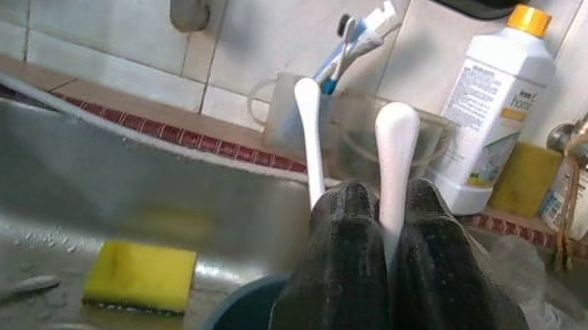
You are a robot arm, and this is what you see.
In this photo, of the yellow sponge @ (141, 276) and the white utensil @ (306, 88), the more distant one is the yellow sponge.
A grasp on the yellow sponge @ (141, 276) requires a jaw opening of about 0.09 meters.
